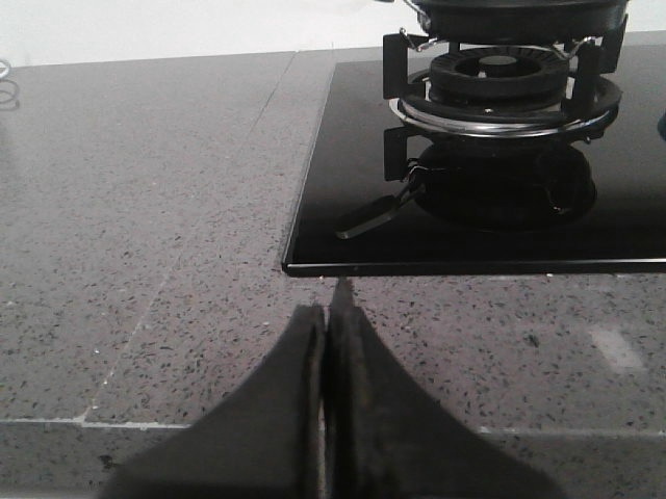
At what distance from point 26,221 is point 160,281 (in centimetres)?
12.8

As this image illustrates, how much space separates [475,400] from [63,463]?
0.489 feet

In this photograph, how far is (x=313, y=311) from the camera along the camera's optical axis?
4.72 inches

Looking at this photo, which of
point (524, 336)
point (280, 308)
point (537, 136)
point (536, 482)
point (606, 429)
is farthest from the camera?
point (537, 136)

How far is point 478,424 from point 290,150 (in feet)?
0.88

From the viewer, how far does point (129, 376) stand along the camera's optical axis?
0.20 metres

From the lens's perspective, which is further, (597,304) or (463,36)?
(463,36)

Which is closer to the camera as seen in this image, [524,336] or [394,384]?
[394,384]

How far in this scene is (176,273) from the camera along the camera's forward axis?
0.853 feet

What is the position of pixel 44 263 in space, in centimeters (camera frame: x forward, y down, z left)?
(27.8, 2.0, 15.6)

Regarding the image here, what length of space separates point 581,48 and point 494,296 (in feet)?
0.67

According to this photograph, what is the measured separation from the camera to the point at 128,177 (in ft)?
1.22

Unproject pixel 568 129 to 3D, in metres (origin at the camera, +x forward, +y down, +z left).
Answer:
(0.362, -0.068, -0.165)

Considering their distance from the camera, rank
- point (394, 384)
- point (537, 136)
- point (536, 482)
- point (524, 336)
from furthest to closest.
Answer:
point (537, 136)
point (524, 336)
point (394, 384)
point (536, 482)

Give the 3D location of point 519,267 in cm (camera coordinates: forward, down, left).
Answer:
(24.3, 2.0, -8.8)

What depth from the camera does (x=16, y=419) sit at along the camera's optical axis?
0.615ft

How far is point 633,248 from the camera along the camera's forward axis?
248 millimetres

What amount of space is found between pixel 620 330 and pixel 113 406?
0.647 feet

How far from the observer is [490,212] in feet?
0.94

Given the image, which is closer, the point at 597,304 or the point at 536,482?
the point at 536,482

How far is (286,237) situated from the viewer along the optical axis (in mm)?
282

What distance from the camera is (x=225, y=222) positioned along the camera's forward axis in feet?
0.99

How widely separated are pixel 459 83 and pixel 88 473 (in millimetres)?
342
